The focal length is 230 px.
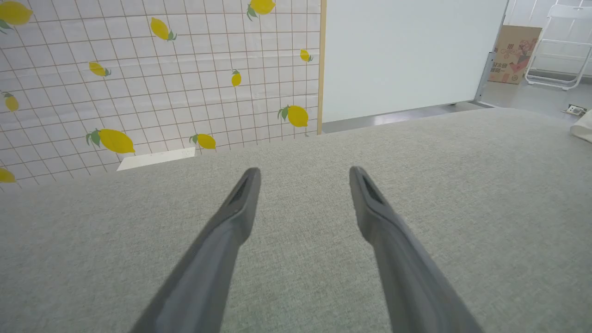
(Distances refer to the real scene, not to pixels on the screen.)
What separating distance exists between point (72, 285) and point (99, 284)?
0.062 ft

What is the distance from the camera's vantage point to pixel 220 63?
691 millimetres

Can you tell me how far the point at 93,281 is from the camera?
0.15 metres

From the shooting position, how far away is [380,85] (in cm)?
112.7

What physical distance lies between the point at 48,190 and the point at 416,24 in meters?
1.32

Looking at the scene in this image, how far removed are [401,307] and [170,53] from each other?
76.8cm

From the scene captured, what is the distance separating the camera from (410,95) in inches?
48.23

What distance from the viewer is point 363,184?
0.11 m

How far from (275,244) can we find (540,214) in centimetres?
23.0

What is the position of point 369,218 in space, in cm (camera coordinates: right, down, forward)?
(3.2, 2.6, 9.6)

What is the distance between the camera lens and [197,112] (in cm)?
73.8

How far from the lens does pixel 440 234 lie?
0.17 meters

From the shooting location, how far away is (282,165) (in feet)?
0.88

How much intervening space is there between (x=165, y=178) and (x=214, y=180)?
5.9 centimetres

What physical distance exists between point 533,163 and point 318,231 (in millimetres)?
285

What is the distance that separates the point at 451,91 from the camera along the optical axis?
1.31m

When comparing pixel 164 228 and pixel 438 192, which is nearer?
pixel 164 228

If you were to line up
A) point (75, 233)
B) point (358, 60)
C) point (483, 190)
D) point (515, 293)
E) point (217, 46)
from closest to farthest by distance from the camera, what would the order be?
1. point (515, 293)
2. point (75, 233)
3. point (483, 190)
4. point (217, 46)
5. point (358, 60)

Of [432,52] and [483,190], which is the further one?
[432,52]

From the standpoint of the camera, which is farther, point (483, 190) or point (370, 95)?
point (370, 95)

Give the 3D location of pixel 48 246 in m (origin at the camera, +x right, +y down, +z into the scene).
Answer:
(-0.200, 0.072, 0.174)

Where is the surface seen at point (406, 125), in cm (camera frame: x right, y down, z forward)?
(18.2, -5.5, 36.9)

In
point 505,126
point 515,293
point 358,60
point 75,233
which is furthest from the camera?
point 358,60
